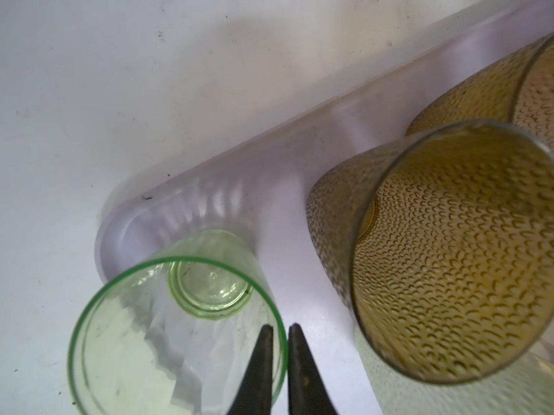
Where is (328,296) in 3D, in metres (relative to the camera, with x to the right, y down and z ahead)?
(0.038, 0.061, 0.173)

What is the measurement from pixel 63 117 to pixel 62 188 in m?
0.039

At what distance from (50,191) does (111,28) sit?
0.098 m

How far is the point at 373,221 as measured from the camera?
161 millimetres

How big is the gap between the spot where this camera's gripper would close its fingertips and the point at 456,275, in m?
0.084

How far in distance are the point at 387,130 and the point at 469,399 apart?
0.447ft

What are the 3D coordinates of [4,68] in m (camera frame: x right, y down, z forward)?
(-0.153, -0.073, 0.131)

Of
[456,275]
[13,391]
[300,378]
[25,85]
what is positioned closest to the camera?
[300,378]

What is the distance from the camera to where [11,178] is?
0.455 ft

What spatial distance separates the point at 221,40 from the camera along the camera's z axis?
0.464 feet

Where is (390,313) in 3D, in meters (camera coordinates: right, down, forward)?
(0.050, 0.043, 0.103)

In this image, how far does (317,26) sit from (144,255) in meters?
0.176

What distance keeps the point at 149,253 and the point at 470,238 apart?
176mm

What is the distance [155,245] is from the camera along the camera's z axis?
15.2cm

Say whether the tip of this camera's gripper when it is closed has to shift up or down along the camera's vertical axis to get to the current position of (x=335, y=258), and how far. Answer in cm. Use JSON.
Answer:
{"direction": "up", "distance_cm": 3.3}

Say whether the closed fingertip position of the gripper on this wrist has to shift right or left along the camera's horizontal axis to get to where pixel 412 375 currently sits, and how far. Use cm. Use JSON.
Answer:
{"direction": "right", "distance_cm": 4.2}

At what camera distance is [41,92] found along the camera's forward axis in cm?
13.5

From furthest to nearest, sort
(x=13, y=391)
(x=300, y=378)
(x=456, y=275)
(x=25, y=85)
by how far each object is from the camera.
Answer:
(x=13, y=391) > (x=25, y=85) > (x=456, y=275) > (x=300, y=378)

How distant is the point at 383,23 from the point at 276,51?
74 mm

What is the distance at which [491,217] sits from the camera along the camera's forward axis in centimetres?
9.4

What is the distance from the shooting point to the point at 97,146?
0.466ft

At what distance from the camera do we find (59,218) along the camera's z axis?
0.145 m

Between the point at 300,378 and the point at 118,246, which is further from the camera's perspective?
the point at 118,246

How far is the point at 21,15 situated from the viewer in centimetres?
12.9

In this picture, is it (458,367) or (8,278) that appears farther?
(8,278)

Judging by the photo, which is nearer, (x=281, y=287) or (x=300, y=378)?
(x=300, y=378)

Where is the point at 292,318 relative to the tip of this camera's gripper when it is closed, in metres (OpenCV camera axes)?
(0.011, 0.026, 0.076)
